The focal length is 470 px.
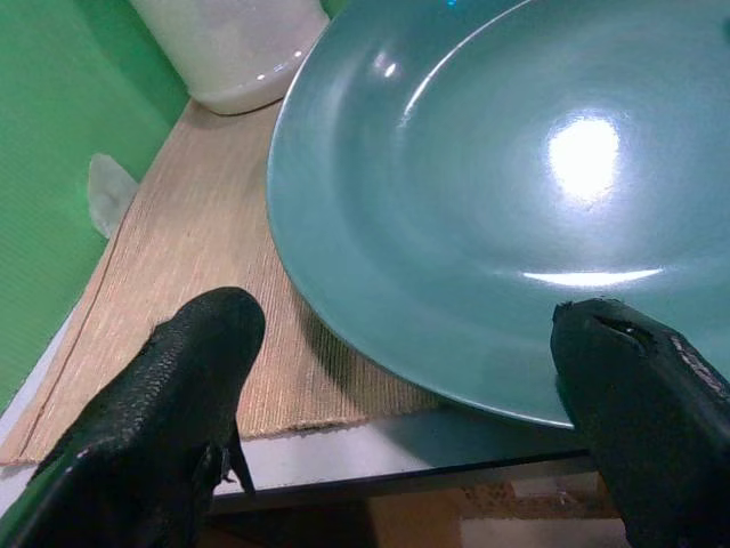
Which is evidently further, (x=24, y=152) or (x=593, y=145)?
(x=24, y=152)

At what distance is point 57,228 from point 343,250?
0.177 m

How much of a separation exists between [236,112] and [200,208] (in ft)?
0.293

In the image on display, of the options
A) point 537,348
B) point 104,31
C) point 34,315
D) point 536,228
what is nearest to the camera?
point 537,348

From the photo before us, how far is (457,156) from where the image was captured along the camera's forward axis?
17.0cm

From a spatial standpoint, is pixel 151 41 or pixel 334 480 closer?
pixel 334 480

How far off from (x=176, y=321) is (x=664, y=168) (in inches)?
5.23

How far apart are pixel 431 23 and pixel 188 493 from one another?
0.191m

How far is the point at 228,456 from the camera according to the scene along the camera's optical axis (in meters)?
0.087

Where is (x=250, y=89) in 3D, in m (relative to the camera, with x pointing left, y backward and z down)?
(0.074, -0.292, -0.115)

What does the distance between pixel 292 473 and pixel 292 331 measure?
48mm

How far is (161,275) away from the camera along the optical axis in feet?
0.738

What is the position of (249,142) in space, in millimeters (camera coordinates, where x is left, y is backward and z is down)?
(70, -274, -77)

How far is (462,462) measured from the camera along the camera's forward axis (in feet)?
0.392

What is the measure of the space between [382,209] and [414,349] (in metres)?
0.062

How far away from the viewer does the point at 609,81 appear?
0.156 metres

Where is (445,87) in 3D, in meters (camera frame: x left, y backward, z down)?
(-0.032, -0.191, -0.076)

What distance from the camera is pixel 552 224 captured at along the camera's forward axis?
13.6 centimetres

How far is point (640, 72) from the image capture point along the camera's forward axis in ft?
0.498

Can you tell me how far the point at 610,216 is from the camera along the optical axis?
13.0 cm

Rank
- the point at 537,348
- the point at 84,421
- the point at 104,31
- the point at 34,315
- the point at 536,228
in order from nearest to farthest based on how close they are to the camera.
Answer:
the point at 84,421
the point at 537,348
the point at 536,228
the point at 34,315
the point at 104,31

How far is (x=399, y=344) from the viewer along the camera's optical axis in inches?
4.73

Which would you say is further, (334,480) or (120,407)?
(334,480)
